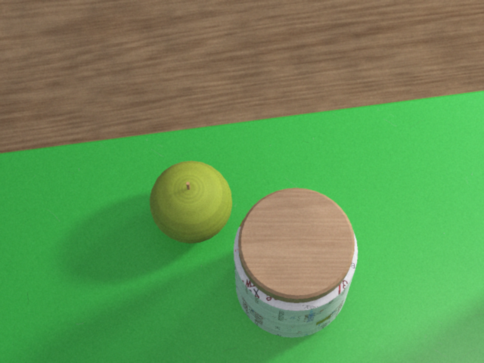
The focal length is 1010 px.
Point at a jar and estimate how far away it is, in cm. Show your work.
Location: (294, 262)
Opposite edges: (234, 262), (356, 262)
Apparent size = 356 - 234 = 122 px
Physical size ≈ 8.4 cm
Depth = focal length · physical size / apparent size = 1010 · 8.4 / 122 = 69.5 cm
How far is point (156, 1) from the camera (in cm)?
193.6
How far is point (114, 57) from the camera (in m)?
1.892
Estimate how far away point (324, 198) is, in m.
0.699
